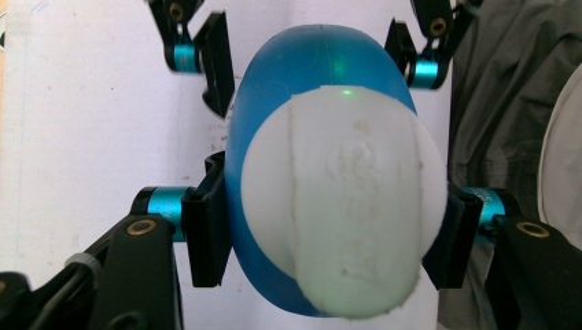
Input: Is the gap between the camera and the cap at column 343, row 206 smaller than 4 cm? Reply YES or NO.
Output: NO
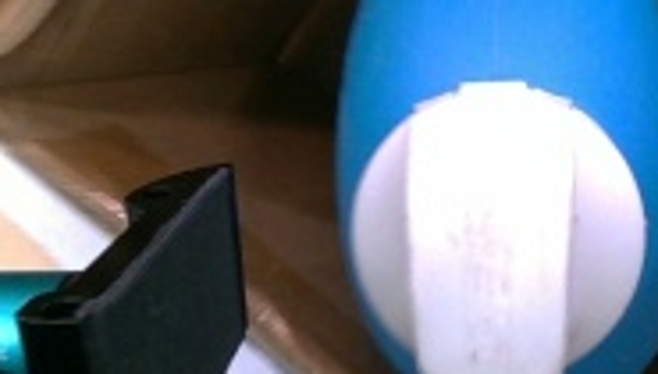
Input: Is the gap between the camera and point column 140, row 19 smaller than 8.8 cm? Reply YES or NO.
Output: NO
